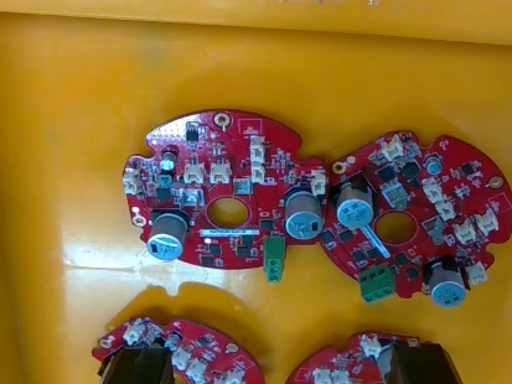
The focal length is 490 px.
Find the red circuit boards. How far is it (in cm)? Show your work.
Position in the image: (223, 201)
Edge pixels: (122, 178), (325, 199)
Size in pixels = sqrt((325 - 122)^2 + (199 - 178)^2) = 204 px
Actual size: about 9.0 cm
Depth = focal length * actual size / size in pixels = 490 * 9.0 / 204 = 21.6 cm
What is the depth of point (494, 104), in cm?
21.5
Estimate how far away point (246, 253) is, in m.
0.239
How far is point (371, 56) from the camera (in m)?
0.206
